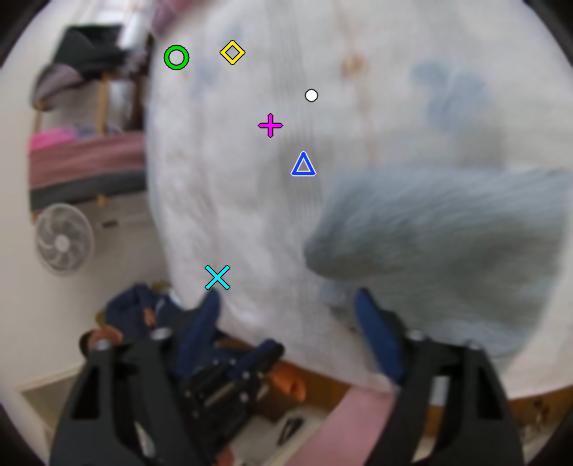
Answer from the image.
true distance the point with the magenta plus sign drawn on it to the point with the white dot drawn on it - 0.070 m.
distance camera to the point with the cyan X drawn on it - 0.427 m.
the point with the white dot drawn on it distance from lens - 0.225 m.
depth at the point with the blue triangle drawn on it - 0.256 m.
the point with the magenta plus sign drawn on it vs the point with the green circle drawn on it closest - The point with the magenta plus sign drawn on it.
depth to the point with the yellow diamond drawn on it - 0.273 m.
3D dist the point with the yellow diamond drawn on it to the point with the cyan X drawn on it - 0.426 m.
